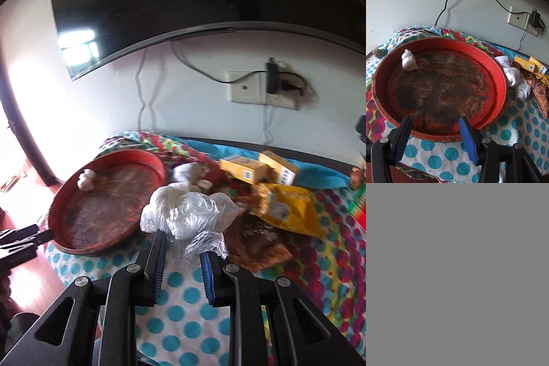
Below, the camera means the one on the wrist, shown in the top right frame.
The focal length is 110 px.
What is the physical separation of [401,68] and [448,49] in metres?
0.173

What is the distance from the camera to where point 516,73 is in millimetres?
277

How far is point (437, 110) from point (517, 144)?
175 millimetres

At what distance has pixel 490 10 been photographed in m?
0.374

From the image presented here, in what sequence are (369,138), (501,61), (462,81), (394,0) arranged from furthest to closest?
1. (394,0)
2. (501,61)
3. (462,81)
4. (369,138)

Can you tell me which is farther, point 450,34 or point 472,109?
point 450,34

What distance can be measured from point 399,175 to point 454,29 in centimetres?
92.3

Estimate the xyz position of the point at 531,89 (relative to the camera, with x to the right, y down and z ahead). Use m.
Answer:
(0.221, -0.005, 0.281)

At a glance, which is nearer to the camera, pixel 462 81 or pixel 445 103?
pixel 445 103

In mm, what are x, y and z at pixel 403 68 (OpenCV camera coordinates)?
(-137, -61, 261)

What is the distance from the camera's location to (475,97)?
10.34 inches

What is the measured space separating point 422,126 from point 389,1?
587mm

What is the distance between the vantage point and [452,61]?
0.335 m

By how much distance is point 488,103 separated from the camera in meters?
0.257

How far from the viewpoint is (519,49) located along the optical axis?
1.589 feet

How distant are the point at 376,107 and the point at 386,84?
0.222 feet

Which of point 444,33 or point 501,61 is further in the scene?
point 444,33

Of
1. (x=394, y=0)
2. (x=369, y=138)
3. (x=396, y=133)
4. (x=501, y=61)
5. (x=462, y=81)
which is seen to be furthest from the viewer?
(x=394, y=0)

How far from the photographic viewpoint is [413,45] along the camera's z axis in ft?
1.050

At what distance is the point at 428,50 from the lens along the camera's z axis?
13.99 inches

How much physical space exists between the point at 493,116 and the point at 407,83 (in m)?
0.208

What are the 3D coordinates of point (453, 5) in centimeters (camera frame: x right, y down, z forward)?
(0.2, -36.5, 37.7)

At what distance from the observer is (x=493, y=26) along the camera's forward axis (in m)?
0.429
